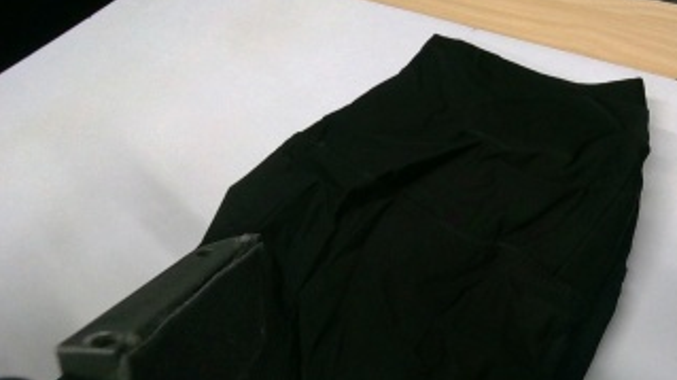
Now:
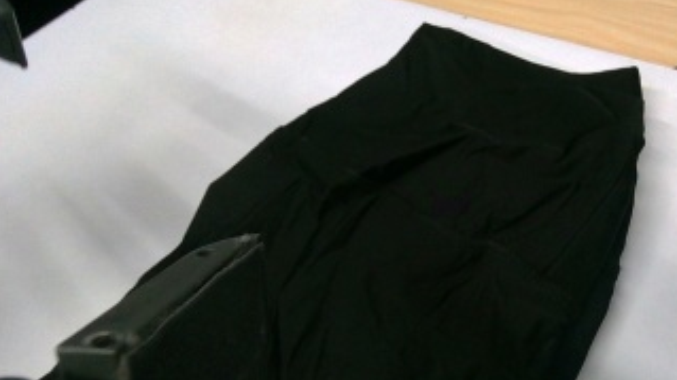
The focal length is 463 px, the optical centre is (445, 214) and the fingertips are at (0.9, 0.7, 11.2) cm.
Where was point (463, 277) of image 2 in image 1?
[477, 276]
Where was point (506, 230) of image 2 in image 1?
[517, 232]
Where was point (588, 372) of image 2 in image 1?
[595, 372]
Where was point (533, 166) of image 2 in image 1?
[543, 172]
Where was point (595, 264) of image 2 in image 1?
[603, 265]
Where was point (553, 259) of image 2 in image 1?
[563, 260]
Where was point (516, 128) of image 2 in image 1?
[526, 135]
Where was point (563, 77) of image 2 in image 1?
[570, 87]
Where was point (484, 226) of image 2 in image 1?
[497, 228]
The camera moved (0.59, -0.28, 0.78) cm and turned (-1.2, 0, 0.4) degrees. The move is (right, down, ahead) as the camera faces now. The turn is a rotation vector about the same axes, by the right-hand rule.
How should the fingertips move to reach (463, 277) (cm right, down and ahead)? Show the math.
Match in image 1: (477, 276)
Lens distortion: small
With the camera's turn undone = (477, 276) rotated by (1.2, 0, -0.4) degrees = (477, 266)
Parallax in x = 477 − 463 = 14 px
Pixels from centre = 477 − 445 = 32 px
Depth = (focal length × move right − pixels from centre × move ahead) ÷ parallax = (463 × 0.59 − 32 × 0.78) ÷ 14 = (273.17 − 24.96) ÷ 14 = 248.21 ÷ 14 = 17.7 cm
Right of the camera = (x − centre x) × depth ÷ focal length = (463 − 445) × 17.7 ÷ 463 = 0.7 cm
Down from the camera = (y − centre y) × depth ÷ focal length = (277 − 214) × 17.7 ÷ 463 = 2.4 cm
From the fingertips = (right, down, depth) − fingertips = (0.7, 2.4, 17.7) − (0.9, 0.7, 11.2) = (-0.2, 1.7, 6.5) cm
Would the fingertips close on that exact spot? no
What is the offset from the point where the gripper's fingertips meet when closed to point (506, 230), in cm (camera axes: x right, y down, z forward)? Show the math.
Match in image 1: (517, 232)
Lens distortion: small, but the parallax is too slight for a reliable depth
Depth by eye ≈ 18.1 cm
Right of the camera = (x − centre x) × depth ÷ focal length = (506 − 445) × 18.1 ÷ 463 = 2.4 cm
Down from the camera = (y − centre y) × depth ÷ focal length = (230 − 214) × 18.1 ÷ 463 = 0.6 cm
From the fingertips = (right, down, depth) − fingertips = (2.4, 0.6, 18.1) − (0.9, 0.7, 11.2) = (1.5, -0.1, 6.9) cm
Would the fingertips close on that exact spot? no
